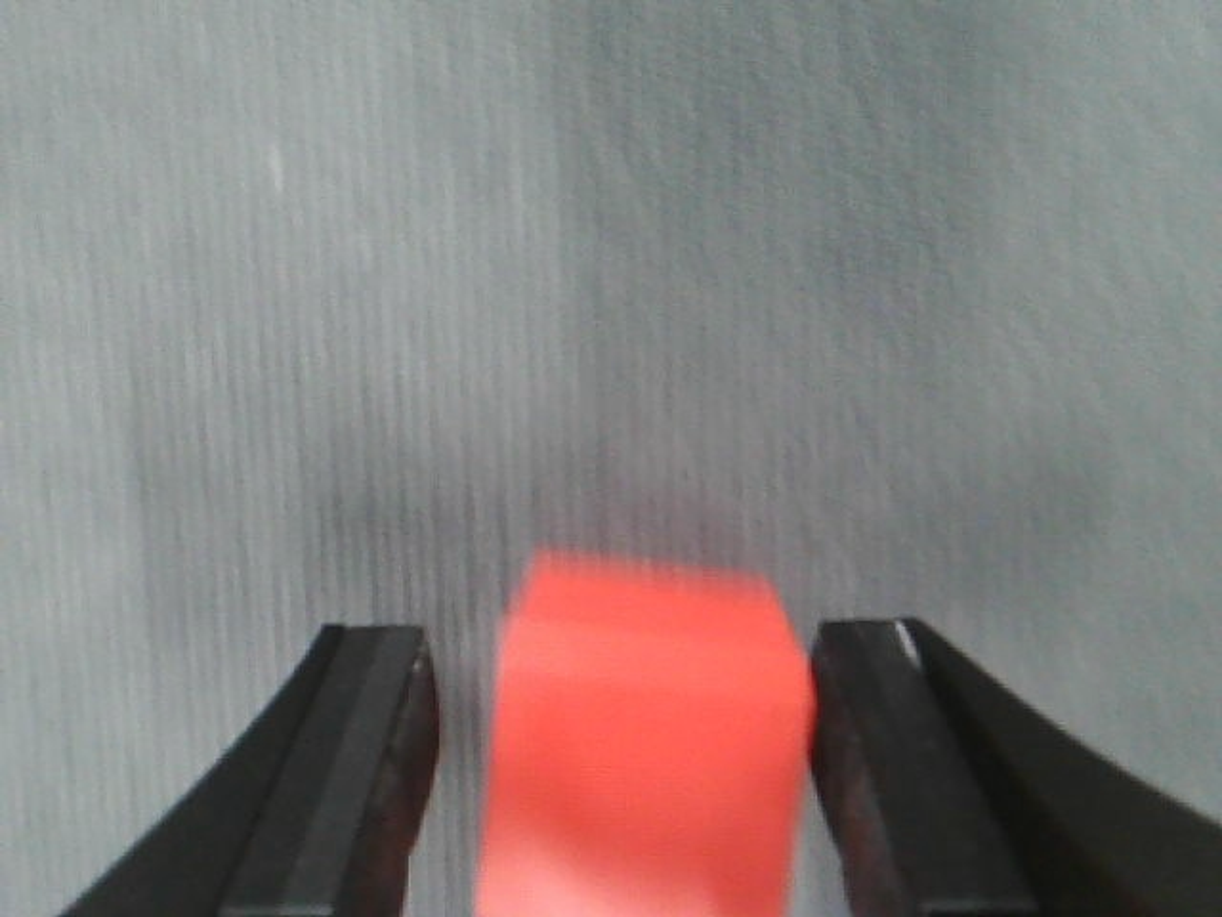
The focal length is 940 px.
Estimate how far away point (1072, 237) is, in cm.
12.4
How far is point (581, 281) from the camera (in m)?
0.13
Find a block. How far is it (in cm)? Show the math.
Pixel: (644, 734)
Edge pixels: (492, 733), (802, 762)
Size in the image = √((802 − 492)² + (762 − 733)²) = 311 px
Physical size ≈ 3.3 cm
Distance = focal length × physical size ÷ size in the image = 940 × 3.3 ÷ 311 = 10.0 cm
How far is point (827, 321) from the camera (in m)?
0.13
